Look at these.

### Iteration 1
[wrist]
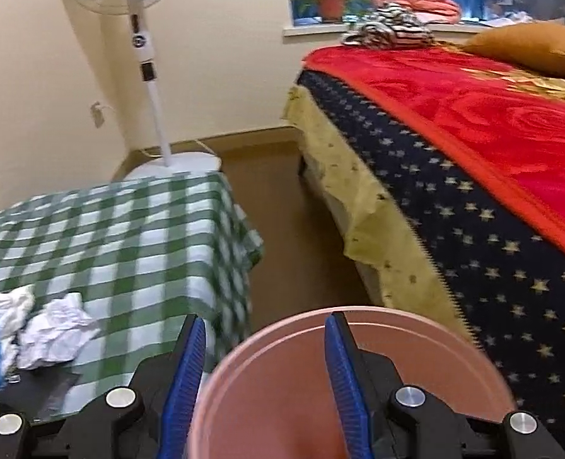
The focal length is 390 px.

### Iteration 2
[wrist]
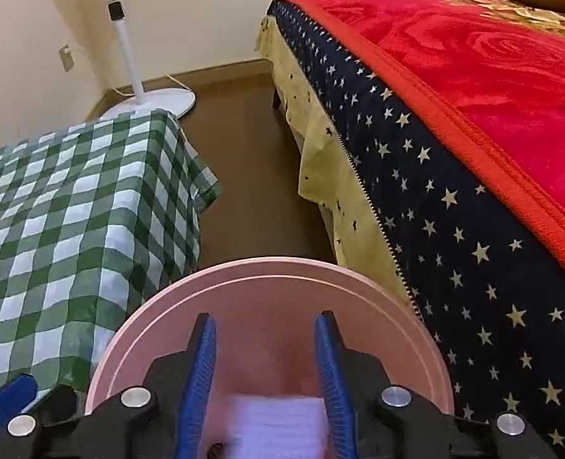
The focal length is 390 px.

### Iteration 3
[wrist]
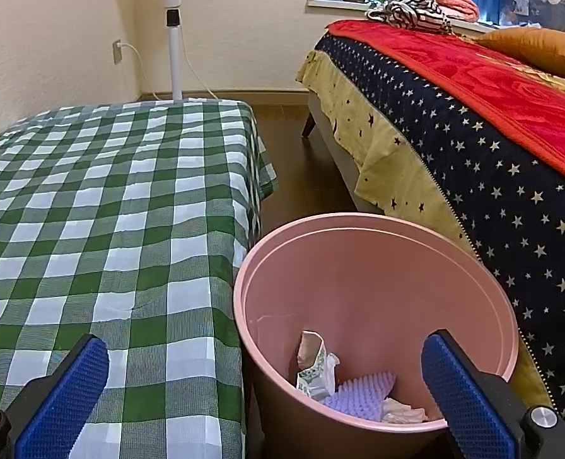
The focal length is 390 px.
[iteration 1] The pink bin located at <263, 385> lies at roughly 33.6 centimetres from the camera.
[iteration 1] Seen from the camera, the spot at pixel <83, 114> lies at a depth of 114.7 centimetres.
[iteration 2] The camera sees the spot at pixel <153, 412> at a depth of 7.3 centimetres.
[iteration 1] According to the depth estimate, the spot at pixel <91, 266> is 42.8 centimetres from the camera.
